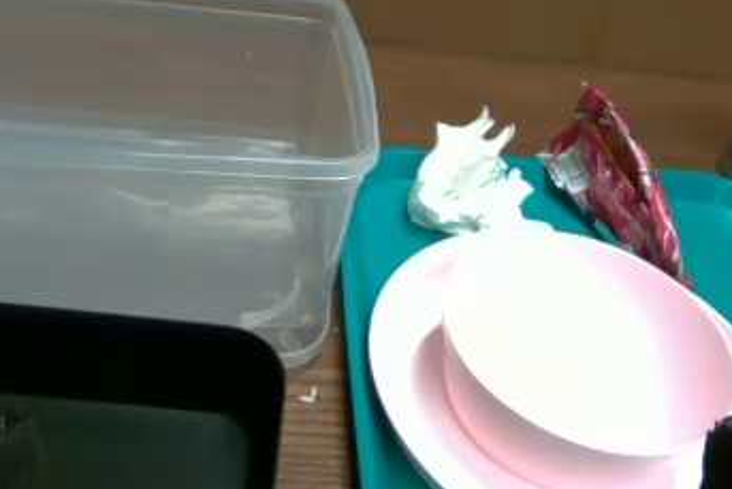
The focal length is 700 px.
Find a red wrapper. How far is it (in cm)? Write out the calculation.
Pixel: (598, 165)
Opposite edges: (600, 223), (652, 170)
Size in pixels = sqrt((652 - 600)**2 + (223 - 170)**2) = 74 px
Physical size ~ 4.4 cm
Distance from the camera = focal length * physical size / size in pixels = 700 * 4.4 / 74 = 41.6 cm
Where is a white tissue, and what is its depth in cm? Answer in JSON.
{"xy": [470, 193], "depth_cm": 39.6}
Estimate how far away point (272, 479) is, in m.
0.227
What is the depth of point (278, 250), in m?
0.268
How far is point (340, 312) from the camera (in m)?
0.339
